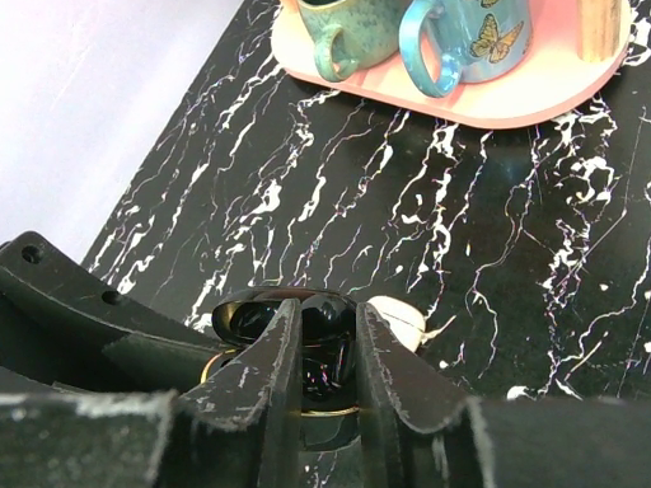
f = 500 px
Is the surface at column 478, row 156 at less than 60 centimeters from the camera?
yes
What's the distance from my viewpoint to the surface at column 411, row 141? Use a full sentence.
The distance between the lens and the surface at column 411, row 141 is 47.7 centimeters.
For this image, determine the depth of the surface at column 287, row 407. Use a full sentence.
Looking through the camera, the surface at column 287, row 407 is about 10.2 centimeters away.
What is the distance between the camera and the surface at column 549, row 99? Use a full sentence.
Seen from the camera, the surface at column 549, row 99 lies at a depth of 39.8 centimeters.
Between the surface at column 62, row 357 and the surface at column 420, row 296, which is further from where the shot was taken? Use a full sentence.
Measured from the camera, the farther of the surface at column 420, row 296 and the surface at column 62, row 357 is the surface at column 420, row 296.
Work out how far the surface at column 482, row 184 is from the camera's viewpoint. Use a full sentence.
From the look of it, the surface at column 482, row 184 is 42.2 centimeters from the camera.
